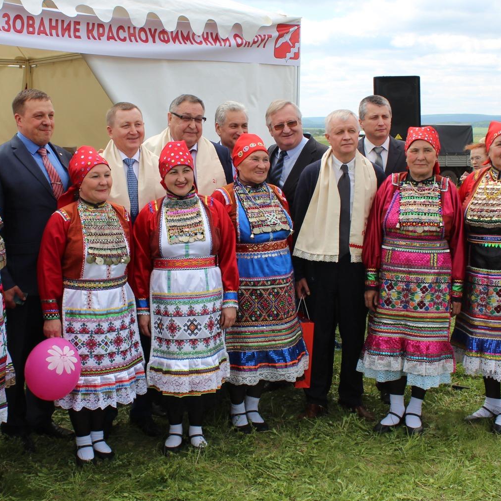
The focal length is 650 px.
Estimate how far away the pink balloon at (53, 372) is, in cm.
318.6
